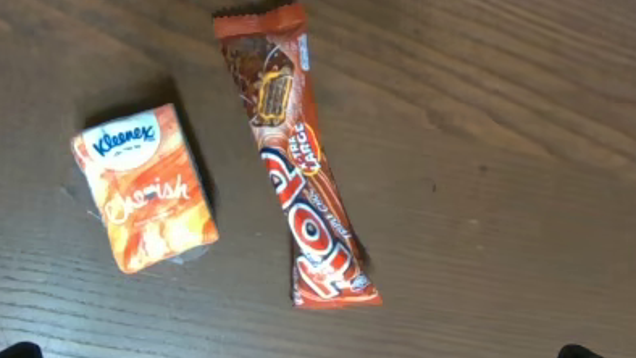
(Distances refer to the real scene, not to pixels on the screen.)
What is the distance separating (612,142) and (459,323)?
0.565ft

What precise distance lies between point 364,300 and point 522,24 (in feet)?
0.694

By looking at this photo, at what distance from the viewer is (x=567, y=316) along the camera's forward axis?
1.246 ft

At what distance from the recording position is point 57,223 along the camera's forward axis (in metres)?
0.273

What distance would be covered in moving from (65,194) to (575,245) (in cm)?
33.7

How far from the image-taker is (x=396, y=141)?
0.331 metres

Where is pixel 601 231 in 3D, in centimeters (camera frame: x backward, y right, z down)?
(-38.5, 20.4, 3.8)

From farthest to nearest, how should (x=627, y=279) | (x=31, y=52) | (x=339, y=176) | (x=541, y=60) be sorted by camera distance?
(x=627, y=279) → (x=541, y=60) → (x=339, y=176) → (x=31, y=52)

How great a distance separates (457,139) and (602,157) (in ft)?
0.391

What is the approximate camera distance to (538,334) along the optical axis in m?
0.373

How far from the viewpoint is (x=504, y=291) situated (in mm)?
362

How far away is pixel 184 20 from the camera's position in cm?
28.8

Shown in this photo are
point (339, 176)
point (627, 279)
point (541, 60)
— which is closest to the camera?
point (339, 176)

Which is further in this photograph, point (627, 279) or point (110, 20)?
point (627, 279)

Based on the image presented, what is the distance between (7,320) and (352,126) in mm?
221

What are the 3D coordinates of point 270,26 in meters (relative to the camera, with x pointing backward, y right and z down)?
(-0.279, -0.026, -0.081)

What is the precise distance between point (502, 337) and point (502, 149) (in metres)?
0.130

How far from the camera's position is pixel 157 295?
0.955 ft

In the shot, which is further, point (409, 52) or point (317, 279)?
point (409, 52)

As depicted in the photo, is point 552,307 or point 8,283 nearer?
point 8,283

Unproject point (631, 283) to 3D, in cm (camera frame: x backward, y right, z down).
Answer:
(-39.6, 23.3, 7.8)

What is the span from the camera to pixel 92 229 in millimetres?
279

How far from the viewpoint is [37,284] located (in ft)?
0.891
